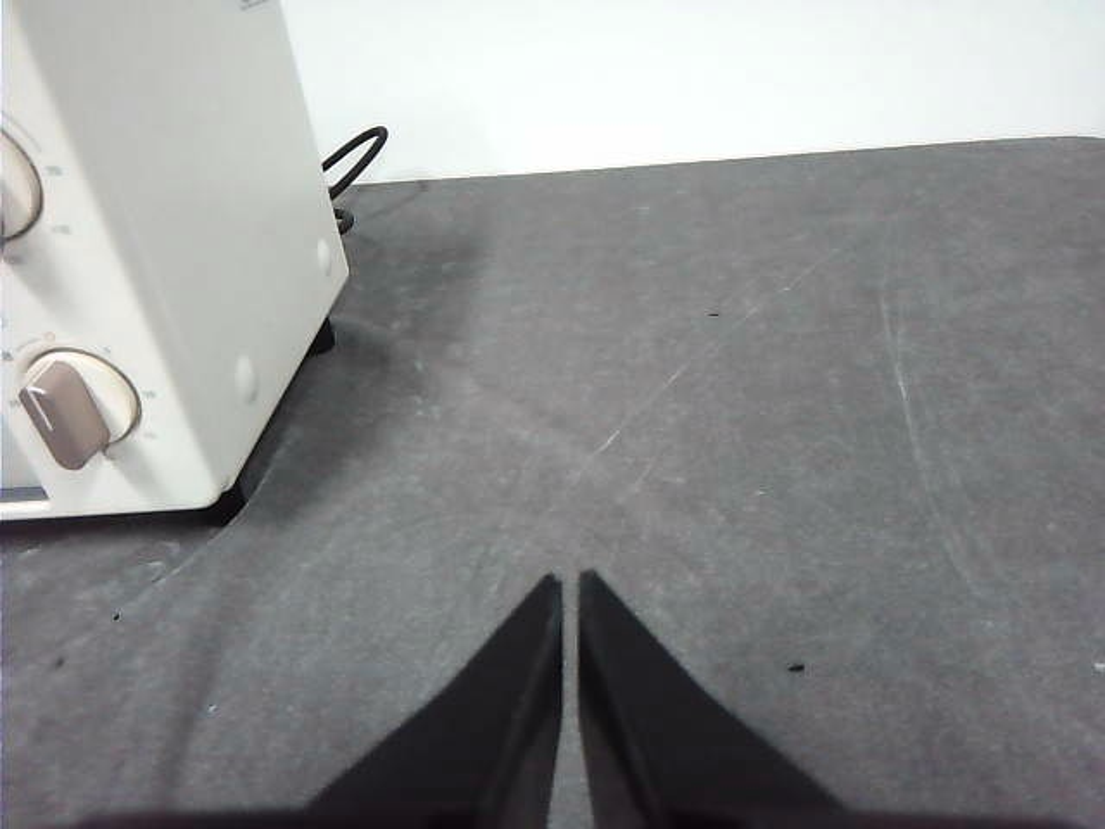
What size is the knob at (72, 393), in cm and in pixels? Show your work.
Real span ≈ 3.3 cm
Opposite edges: (45, 355), (107, 442)
Span in pixels = √((107 - 45)² + (442 - 355)²) = 107 px
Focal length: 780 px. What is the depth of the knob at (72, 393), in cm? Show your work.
Depth = focal length × real span / span in pixels = 780 × 3.3 / 107 = 24.1 cm
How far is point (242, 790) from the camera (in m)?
0.224
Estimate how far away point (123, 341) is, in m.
0.249
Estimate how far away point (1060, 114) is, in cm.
65.2
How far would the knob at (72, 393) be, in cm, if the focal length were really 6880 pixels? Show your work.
Depth = focal length × real span / span in pixels = 6880 × 3.3 / 107 = 212.2 cm
